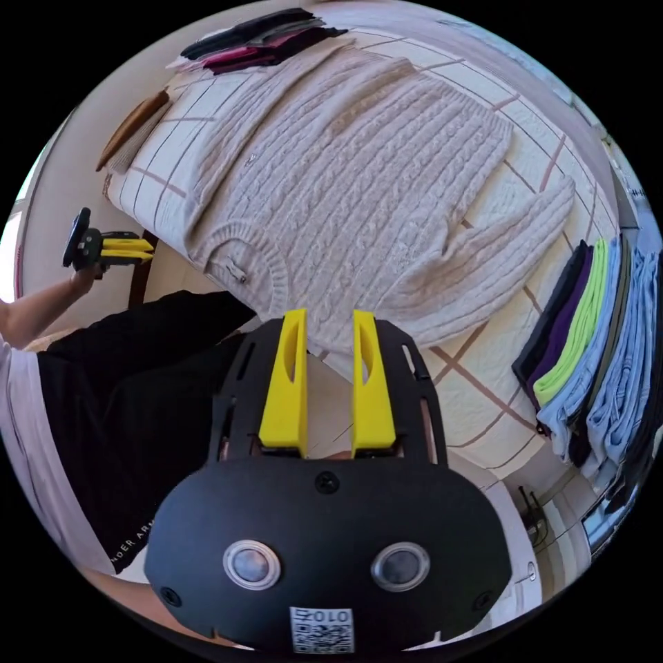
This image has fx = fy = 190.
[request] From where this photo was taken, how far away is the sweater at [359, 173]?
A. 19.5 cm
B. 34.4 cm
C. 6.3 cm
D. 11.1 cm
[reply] A
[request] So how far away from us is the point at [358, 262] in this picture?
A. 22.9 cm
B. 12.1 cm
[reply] A
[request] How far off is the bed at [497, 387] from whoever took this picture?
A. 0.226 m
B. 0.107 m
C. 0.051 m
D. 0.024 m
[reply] A
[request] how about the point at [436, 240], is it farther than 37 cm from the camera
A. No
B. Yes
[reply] A
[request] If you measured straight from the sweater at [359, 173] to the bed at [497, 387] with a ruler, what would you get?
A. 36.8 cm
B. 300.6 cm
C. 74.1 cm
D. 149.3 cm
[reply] A
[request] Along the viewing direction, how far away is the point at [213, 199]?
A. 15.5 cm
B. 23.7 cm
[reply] B
